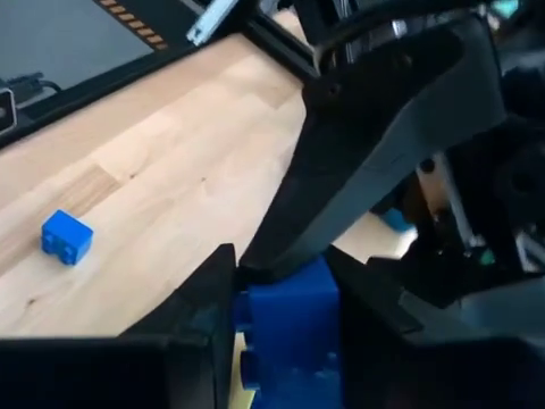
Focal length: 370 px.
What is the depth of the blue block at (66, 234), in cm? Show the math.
Physical size ≈ 3.1 cm
Opposite edges: (56, 253), (76, 219)
Size in pixels = √((76 - 56)² + (253 - 219)²) = 39 px
Depth = focal length × physical size / size in pixels = 370 × 3.1 / 39 = 29.4 cm
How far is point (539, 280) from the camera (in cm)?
10.7
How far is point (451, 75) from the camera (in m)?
0.093
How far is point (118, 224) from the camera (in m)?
0.333
